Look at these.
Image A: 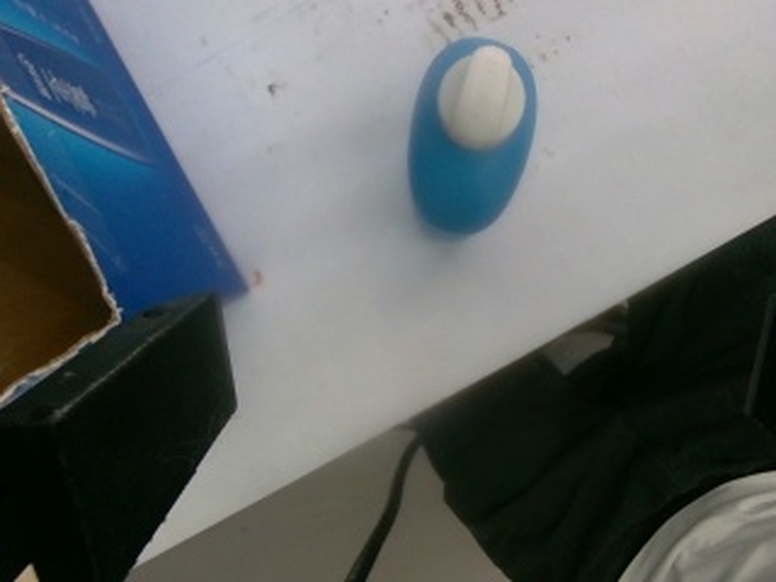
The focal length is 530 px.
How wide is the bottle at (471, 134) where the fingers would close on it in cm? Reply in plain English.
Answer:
The true width of the bottle at (471, 134) is 4.9 centimetres.
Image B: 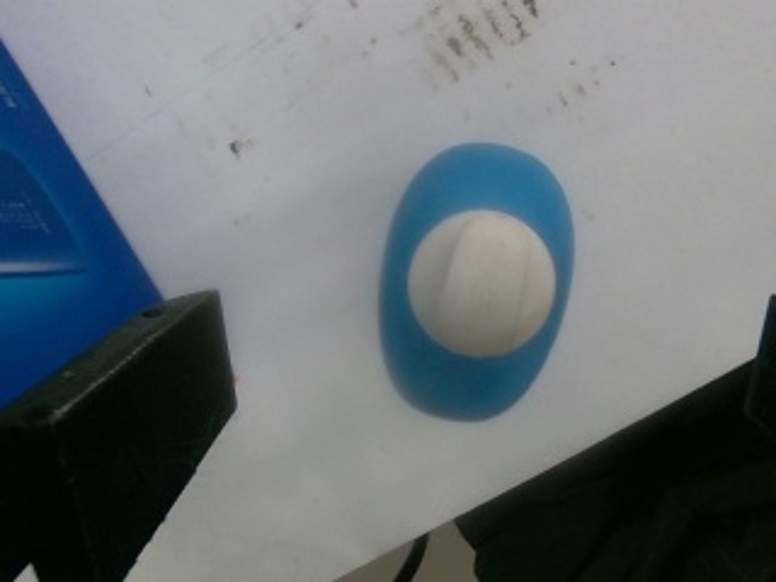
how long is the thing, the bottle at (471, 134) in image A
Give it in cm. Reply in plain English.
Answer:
The longest side of the bottle at (471, 134) in image A is approximately 8.2 centimetres.
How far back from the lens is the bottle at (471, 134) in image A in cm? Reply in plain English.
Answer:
The bottle at (471, 134) in image A sits 19.8 centimetres from the camera.
